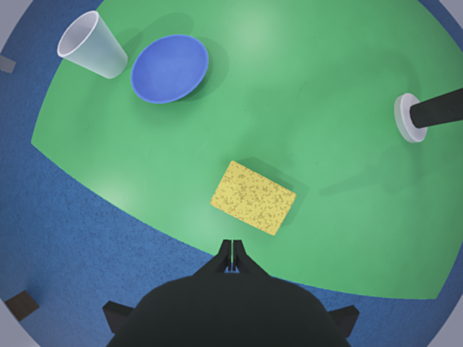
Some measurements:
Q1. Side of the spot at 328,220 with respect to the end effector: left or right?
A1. From what I can see, right.

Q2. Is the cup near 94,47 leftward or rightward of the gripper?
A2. The cup near 94,47? left.

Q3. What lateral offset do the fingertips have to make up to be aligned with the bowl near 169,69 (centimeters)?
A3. 8.9 cm left or so.

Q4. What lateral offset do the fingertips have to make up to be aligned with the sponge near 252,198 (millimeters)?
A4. 22 mm right, roughly.

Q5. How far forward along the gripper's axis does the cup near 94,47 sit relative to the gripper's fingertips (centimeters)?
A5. Roughly 1.8 cm ahead of the tips.

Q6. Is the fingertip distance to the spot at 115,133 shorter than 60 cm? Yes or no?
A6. yes

